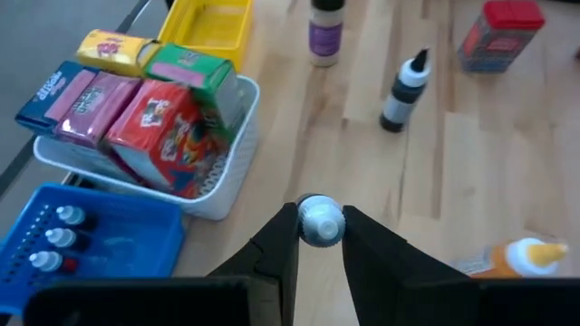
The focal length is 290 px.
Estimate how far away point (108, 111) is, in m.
0.242
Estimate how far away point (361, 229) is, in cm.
8.3
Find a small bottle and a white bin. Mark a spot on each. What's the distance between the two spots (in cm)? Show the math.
Small bottle: at (327, 59), depth ≈ 42.0 cm
White bin: at (210, 206), depth ≈ 27.3 cm
Offset across the image ≈ 22.9 cm
Depth offset = 42.0 - 27.3 = 14.7 cm
Total distance = √(offset across the image² + depth offset²) = √(22.9² + 14.7²) = 27.2 cm
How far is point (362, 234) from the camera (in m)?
0.080
